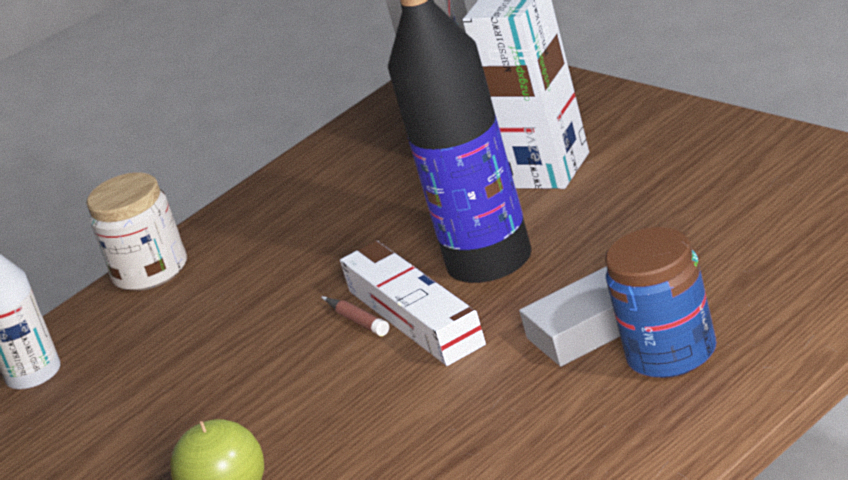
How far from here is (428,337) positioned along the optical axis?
2.265 m

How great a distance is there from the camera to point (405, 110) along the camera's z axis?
7.505 feet

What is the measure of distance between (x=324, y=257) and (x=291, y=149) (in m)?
0.258

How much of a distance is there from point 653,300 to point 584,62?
1988 mm

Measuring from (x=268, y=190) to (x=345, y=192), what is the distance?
0.099 meters

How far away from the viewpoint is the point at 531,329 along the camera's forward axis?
2.238 meters

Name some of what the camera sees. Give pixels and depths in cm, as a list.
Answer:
- box (413, 302): 229.1 cm
- jar (659, 302): 210.3 cm

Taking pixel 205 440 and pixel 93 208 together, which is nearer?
pixel 205 440

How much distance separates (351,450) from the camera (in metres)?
2.179

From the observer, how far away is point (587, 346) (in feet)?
7.261

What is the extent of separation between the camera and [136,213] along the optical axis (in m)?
2.476

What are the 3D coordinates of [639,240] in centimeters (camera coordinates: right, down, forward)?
(19.2, 0.0, 214.0)

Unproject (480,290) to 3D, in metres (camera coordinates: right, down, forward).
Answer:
(0.055, 0.050, 2.355)

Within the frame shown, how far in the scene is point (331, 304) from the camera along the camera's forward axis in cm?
238.5

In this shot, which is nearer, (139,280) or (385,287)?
(385,287)

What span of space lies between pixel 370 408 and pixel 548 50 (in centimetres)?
44.3

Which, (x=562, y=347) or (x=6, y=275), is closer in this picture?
(x=562, y=347)

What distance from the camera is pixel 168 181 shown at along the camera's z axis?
4069 millimetres
